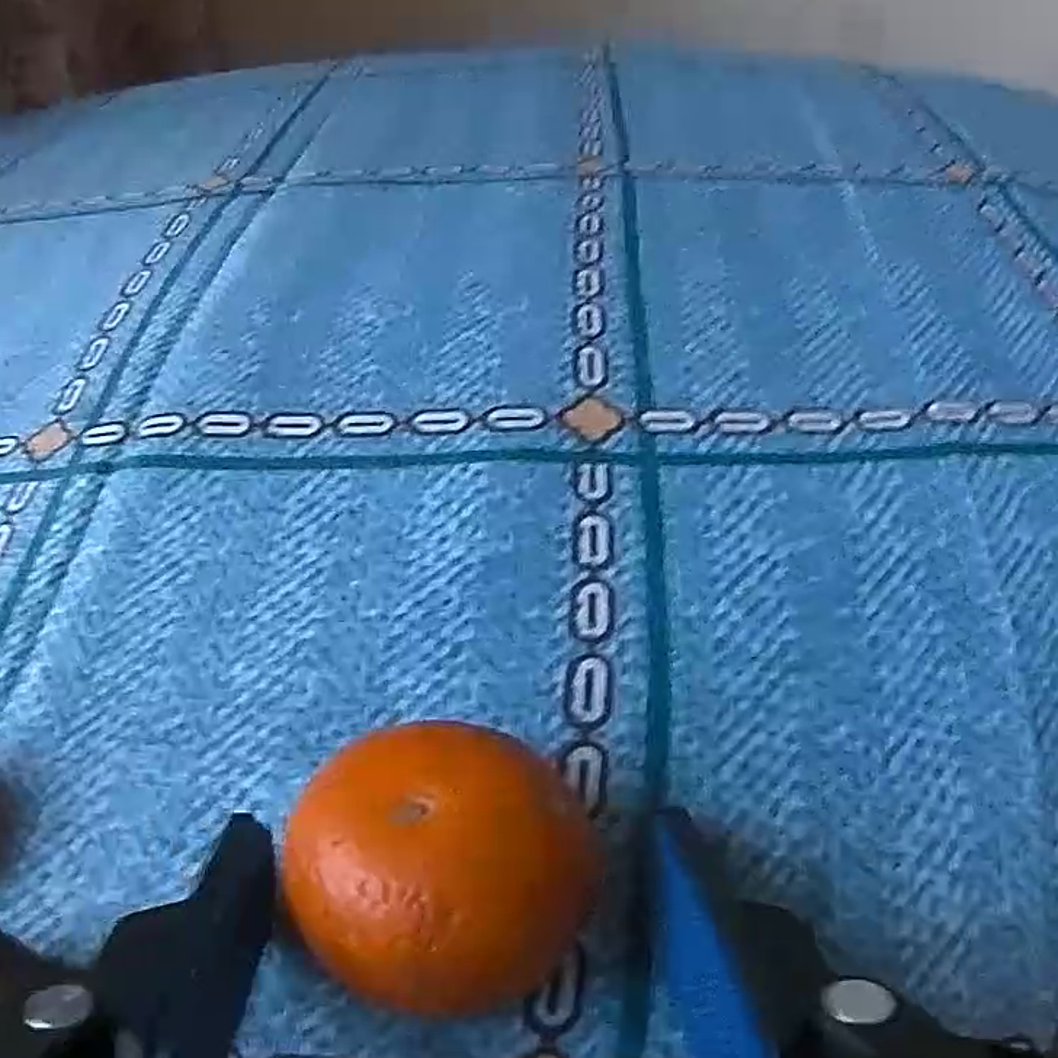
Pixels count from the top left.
Q: A crop window starts centred on the image; to move it farther from the blue cloth at <914, 480>, should it slide left or right? Return JSON.
A: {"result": "left"}
Q: Would the blue cloth at <914, 480> mostly fit inside a crop of the image's left half? Return JSON.
A: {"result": "no"}
